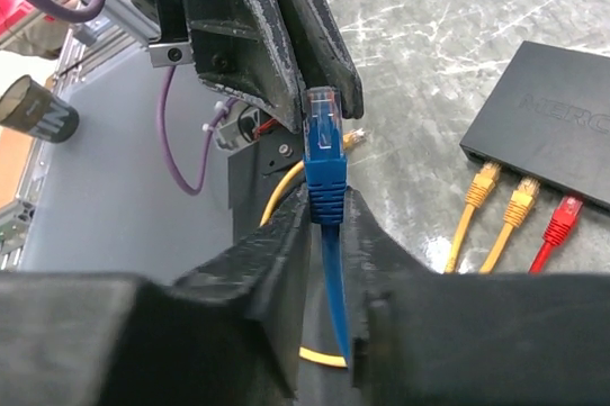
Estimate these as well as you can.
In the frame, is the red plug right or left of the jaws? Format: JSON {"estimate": "right"}
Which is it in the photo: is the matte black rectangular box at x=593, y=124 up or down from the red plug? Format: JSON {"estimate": "up"}
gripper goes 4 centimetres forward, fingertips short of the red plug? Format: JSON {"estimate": true}
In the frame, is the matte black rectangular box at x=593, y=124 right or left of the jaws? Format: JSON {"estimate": "right"}
